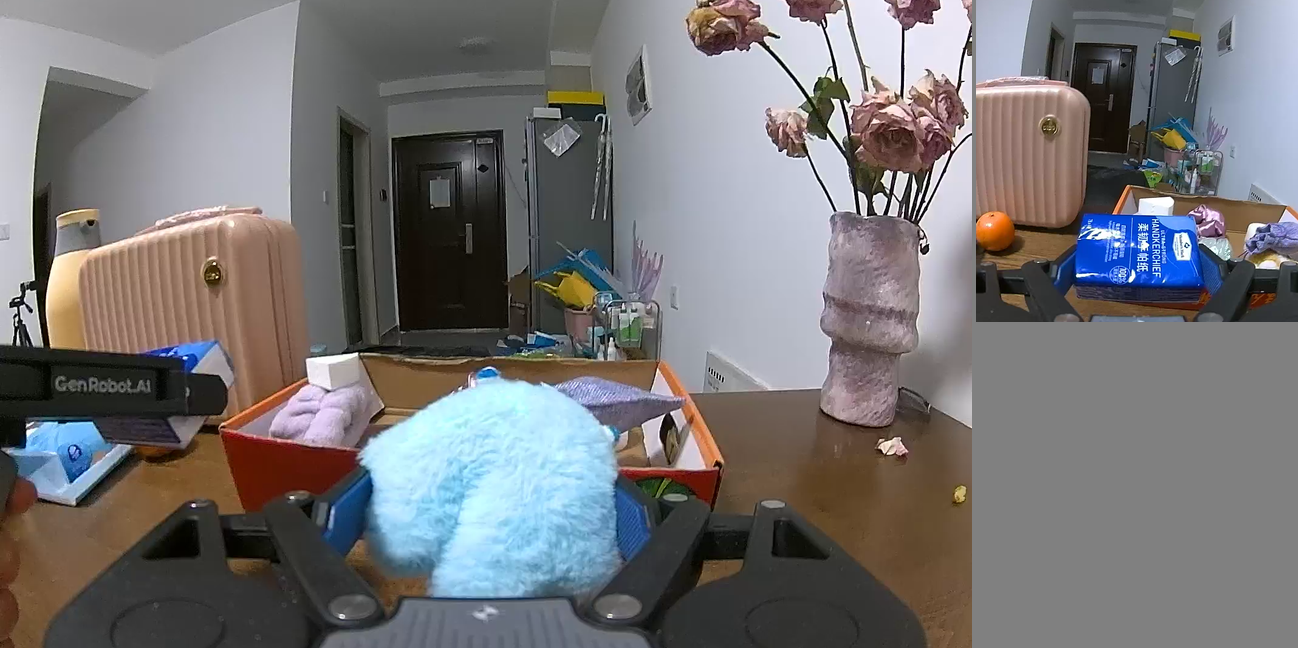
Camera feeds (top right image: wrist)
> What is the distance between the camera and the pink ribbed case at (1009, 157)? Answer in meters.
Around 0.332 m.
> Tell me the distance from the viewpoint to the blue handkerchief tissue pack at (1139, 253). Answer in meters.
About 0.129 m from the camera.
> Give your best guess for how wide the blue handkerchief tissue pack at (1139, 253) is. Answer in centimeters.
My estimate is 6.7 cm.
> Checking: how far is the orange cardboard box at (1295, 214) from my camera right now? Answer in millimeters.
I'd estimate 391 mm.
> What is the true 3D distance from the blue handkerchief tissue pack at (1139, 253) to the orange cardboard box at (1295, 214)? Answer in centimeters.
My estimate is 39.1 cm.
